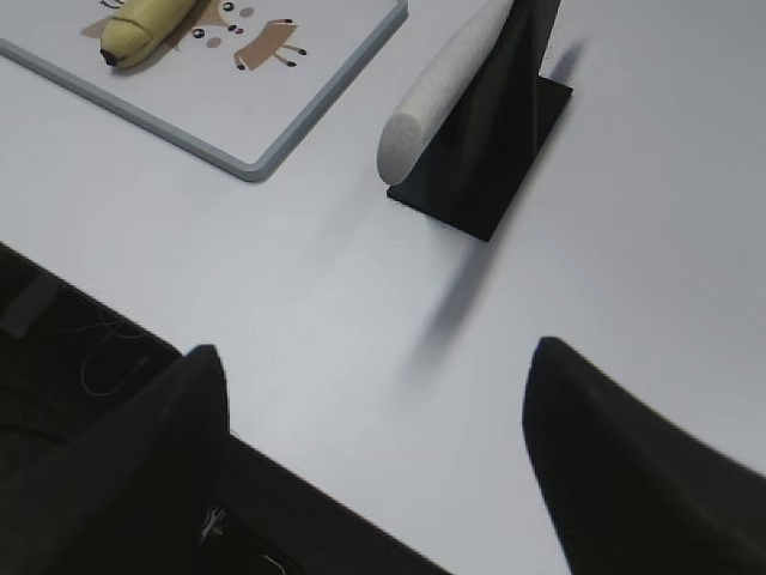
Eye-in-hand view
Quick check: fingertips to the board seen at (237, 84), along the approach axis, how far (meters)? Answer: 0.367 m
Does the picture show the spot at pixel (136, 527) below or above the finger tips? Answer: below
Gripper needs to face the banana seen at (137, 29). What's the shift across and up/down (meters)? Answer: 0.171 m left, 0.051 m up
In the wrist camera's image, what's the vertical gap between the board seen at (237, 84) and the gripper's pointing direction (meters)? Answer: 0.013 m up
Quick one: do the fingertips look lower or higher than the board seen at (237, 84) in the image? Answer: lower
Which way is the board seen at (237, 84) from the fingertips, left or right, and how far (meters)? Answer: 0.100 m left
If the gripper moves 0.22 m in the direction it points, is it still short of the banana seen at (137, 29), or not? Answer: yes
